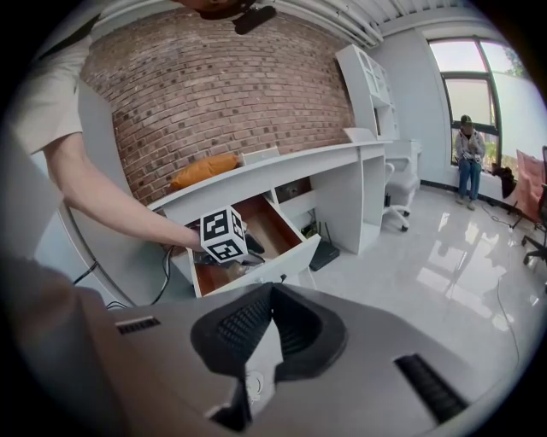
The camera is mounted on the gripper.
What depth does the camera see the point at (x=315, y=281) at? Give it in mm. 782mm, roughly.
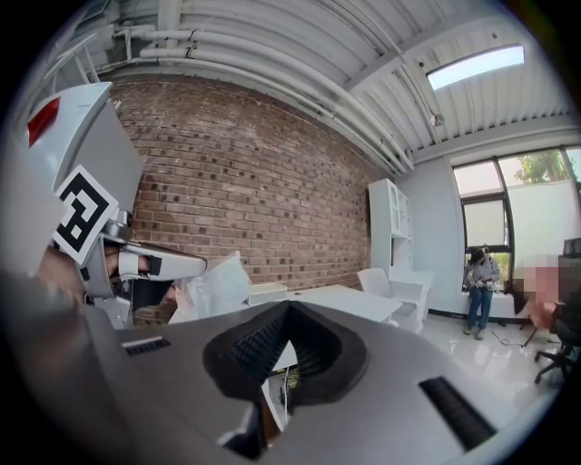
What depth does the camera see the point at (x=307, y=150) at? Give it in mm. 1172mm, roughly.
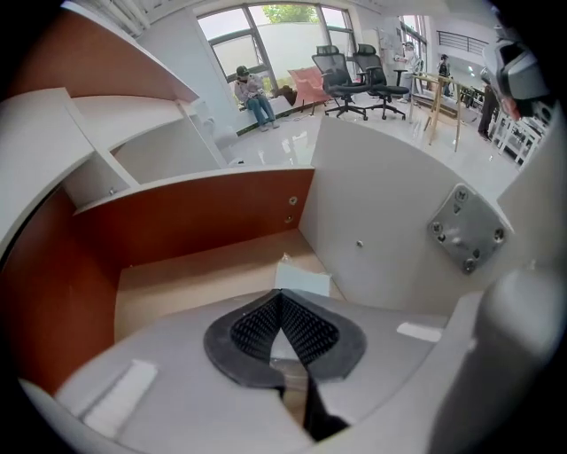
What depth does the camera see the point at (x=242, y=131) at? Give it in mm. 2244mm, roughly.
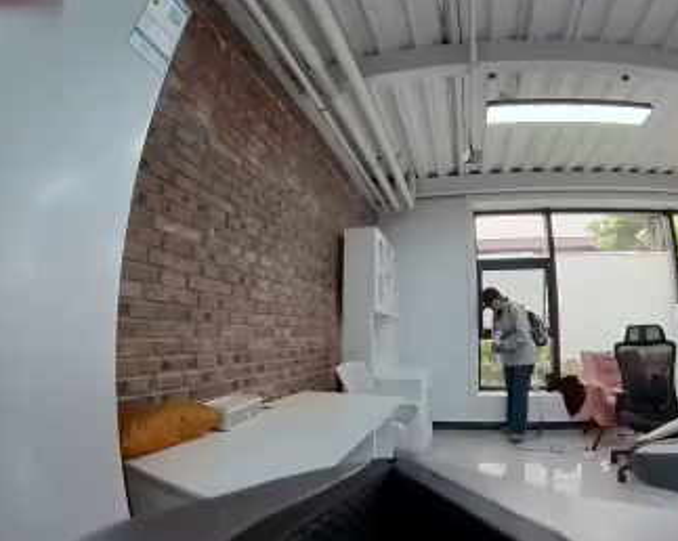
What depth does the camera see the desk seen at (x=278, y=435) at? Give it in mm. 978mm, roughly.
